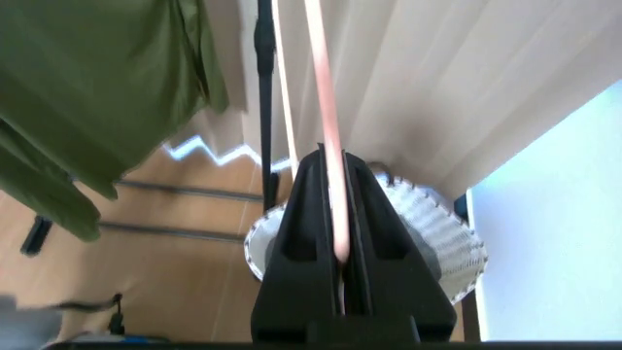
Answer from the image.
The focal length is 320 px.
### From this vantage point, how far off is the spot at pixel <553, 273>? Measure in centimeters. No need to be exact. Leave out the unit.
80

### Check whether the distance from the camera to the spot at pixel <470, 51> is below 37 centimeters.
No

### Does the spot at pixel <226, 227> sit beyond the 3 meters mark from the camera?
No

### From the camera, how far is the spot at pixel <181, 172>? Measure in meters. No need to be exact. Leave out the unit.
1.13

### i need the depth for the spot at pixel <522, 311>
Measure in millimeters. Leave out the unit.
884

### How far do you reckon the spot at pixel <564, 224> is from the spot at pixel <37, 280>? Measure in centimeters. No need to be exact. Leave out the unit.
148

